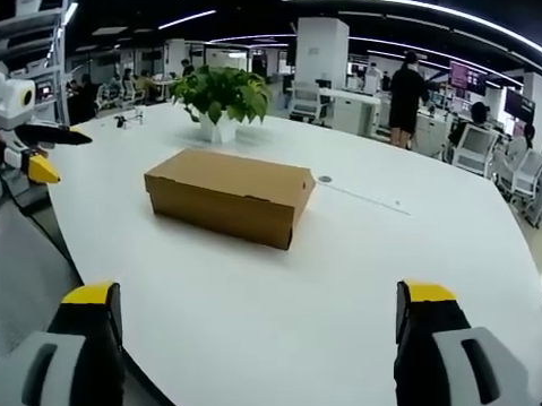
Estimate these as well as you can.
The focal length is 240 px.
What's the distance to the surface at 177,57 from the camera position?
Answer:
516.6 centimeters
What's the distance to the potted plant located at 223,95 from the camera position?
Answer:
74.3 centimeters
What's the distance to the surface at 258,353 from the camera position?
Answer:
24.3 centimeters
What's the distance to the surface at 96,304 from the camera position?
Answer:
7.4 centimeters
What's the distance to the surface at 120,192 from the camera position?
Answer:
52.1 centimeters
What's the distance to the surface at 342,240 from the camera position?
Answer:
43.3 centimeters
